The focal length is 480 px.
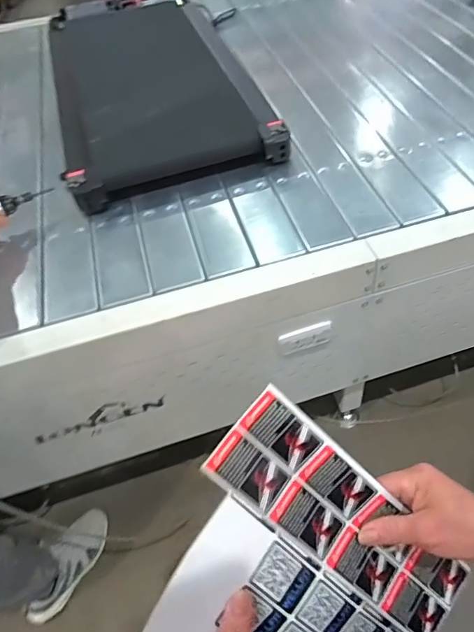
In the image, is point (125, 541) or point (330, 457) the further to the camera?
point (125, 541)

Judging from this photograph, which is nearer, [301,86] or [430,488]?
[430,488]

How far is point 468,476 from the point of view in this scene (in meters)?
1.70

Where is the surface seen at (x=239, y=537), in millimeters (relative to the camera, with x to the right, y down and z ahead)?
(3, 164, 357)

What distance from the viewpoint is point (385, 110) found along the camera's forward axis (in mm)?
1297

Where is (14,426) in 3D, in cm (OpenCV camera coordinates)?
(-44.1, 22.0, 99.1)

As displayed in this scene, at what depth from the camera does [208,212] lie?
41.14 inches

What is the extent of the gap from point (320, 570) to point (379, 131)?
1.14 metres

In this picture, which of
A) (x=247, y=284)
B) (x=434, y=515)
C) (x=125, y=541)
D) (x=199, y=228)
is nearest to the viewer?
(x=434, y=515)

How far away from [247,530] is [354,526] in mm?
95

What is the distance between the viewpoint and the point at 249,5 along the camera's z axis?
1907 mm

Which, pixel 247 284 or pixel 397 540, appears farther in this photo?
pixel 247 284

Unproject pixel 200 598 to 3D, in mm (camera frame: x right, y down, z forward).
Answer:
(-25, 200, 346)

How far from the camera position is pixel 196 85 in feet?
4.31

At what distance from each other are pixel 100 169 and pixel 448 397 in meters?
1.25

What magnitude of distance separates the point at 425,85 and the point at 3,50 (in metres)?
1.49

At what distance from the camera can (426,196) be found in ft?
3.25

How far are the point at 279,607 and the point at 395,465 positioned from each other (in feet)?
4.47

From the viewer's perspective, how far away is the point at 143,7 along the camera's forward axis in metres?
1.74

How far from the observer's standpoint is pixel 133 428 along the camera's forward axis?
1.10 metres

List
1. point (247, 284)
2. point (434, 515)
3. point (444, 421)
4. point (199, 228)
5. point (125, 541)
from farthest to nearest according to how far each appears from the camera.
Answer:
point (444, 421) → point (125, 541) → point (199, 228) → point (247, 284) → point (434, 515)

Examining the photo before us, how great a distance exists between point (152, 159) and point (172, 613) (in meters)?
1.00

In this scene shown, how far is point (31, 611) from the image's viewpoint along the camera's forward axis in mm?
1245
